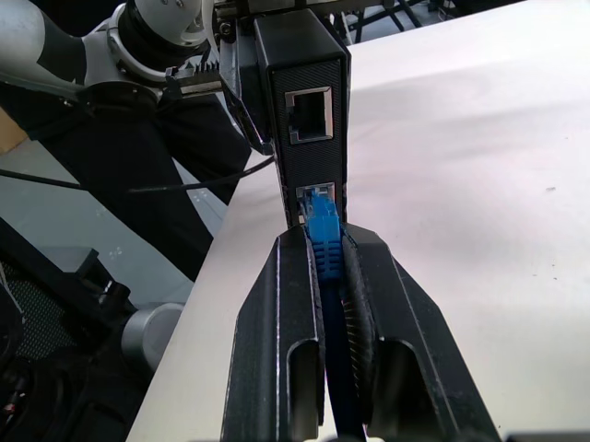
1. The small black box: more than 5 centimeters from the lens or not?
Yep
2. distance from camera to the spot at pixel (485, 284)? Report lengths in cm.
Depth: 18.9 centimeters.
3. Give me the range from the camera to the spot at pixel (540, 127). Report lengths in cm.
Looks like 25.8 centimeters.
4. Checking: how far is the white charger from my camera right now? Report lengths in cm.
I can't spot any white charger.
